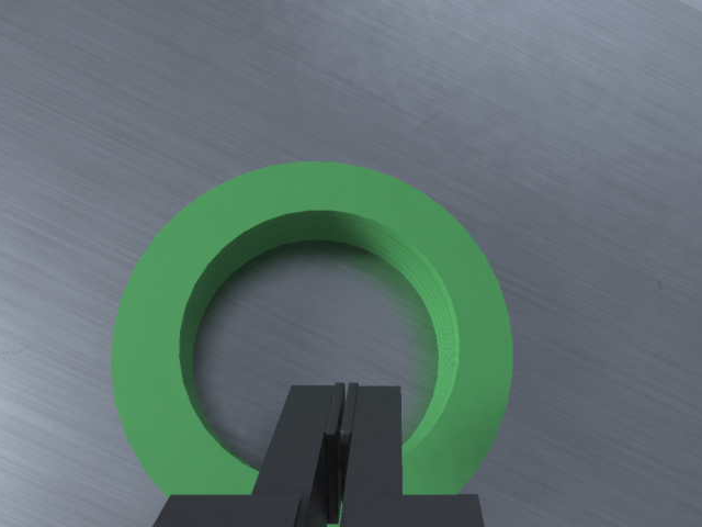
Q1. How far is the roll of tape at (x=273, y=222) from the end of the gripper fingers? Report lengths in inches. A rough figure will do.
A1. Distance is 3 in.

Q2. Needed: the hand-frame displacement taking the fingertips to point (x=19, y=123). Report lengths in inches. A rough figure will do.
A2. 4 in to the left, 2 in up and 3 in forward, relative to the hand.

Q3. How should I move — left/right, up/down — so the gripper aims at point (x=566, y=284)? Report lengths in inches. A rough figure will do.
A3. 3 in to the right and 0 in up should do it.

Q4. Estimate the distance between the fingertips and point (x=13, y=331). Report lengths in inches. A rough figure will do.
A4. Approximately 4 in.

